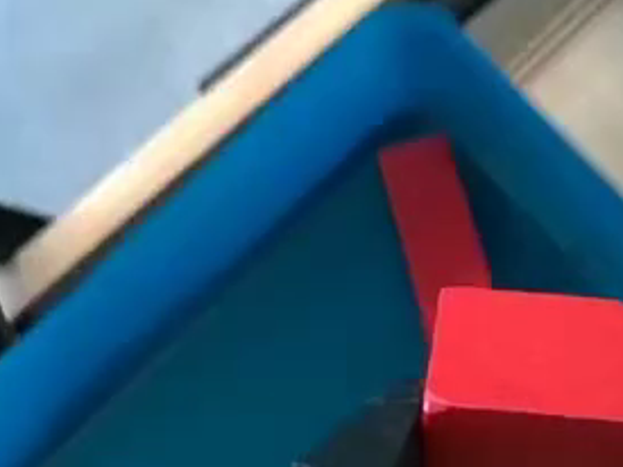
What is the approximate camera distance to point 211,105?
0.286m

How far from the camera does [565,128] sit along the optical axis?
0.828ft

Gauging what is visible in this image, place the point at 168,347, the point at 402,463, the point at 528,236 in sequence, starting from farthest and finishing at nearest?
1. the point at 168,347
2. the point at 528,236
3. the point at 402,463

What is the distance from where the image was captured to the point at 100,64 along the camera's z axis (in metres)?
1.267

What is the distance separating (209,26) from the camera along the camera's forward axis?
1.233 m

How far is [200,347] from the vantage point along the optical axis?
0.269 meters

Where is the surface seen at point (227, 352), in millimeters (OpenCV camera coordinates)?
(-28, 42, 266)

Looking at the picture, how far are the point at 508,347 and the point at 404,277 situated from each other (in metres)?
0.165

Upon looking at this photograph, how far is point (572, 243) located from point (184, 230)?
125 millimetres

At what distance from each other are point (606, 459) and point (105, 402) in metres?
0.223

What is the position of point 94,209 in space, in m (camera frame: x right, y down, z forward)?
(-0.077, -0.008, 0.289)

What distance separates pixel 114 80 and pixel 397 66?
1.096 meters

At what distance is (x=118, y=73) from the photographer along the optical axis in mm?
1257

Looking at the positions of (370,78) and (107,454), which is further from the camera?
(107,454)

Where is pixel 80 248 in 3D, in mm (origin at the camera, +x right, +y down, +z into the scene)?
(-81, 6, 287)

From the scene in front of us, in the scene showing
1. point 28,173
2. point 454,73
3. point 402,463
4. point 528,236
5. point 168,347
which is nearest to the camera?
point 402,463

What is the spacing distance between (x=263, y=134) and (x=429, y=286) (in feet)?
0.234

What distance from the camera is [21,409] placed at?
0.243m

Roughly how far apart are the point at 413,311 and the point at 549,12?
0.119m

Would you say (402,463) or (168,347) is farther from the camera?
(168,347)

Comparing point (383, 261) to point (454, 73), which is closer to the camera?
point (454, 73)

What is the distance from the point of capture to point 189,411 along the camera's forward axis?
10.49 inches

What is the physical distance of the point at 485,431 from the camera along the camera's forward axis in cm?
8.1
